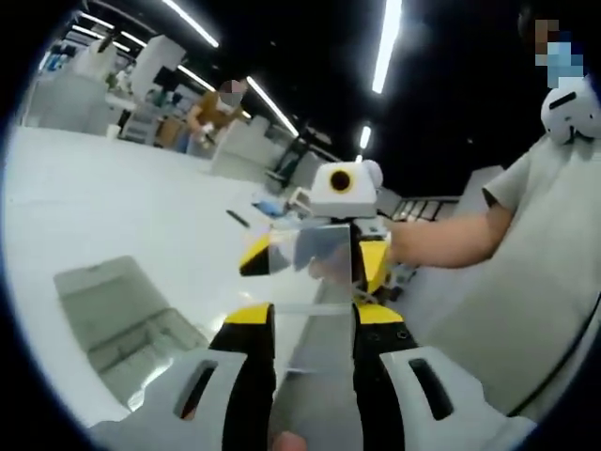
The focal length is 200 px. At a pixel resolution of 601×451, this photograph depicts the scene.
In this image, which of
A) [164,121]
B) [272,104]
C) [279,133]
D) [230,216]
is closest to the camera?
[230,216]

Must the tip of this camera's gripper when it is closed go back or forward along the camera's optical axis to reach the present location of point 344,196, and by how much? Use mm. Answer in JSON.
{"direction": "forward", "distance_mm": 96}

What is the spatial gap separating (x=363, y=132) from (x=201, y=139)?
3.786 metres

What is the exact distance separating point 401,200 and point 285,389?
6.213 m

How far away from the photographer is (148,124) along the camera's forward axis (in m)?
1.887

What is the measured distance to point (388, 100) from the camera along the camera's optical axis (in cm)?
271.6

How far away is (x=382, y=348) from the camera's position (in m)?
0.064

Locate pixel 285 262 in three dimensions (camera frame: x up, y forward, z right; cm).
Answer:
(-2.4, 11.1, -1.3)

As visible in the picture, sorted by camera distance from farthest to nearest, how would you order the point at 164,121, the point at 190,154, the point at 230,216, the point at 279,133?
the point at 279,133 → the point at 164,121 → the point at 190,154 → the point at 230,216

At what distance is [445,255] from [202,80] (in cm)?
485.9

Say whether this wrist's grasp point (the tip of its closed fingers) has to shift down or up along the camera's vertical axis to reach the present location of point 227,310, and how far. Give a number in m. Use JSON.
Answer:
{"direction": "down", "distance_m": 0.123}

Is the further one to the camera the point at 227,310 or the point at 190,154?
the point at 190,154

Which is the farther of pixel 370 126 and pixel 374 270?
pixel 370 126

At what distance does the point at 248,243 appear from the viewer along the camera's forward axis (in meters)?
0.635

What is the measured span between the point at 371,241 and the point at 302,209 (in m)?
1.231

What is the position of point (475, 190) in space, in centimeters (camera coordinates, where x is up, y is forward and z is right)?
(46.6, 234.3, 267.4)

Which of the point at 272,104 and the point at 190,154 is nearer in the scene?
the point at 190,154

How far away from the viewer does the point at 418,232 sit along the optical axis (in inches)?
12.77

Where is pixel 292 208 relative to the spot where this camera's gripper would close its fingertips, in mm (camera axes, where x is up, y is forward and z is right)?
(128, 1250, -108)

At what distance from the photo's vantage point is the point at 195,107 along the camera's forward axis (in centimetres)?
115.3

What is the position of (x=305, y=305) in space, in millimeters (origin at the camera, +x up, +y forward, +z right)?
(-49, 106, -2)

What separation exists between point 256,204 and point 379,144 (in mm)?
4104

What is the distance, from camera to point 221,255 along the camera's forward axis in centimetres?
48.2

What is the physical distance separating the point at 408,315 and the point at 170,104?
18.380 feet

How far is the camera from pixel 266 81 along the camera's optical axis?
3.761m

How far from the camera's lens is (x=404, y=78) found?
81.11 inches

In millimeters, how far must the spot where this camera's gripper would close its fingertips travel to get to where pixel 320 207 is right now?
127
